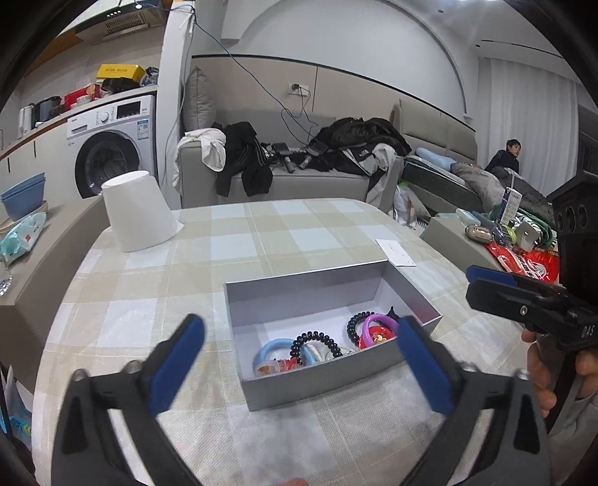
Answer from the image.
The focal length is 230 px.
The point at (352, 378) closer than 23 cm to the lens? yes
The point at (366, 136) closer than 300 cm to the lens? yes
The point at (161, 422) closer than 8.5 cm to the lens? no
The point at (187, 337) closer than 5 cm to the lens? no
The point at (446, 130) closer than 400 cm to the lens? yes
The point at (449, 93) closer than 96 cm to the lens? no
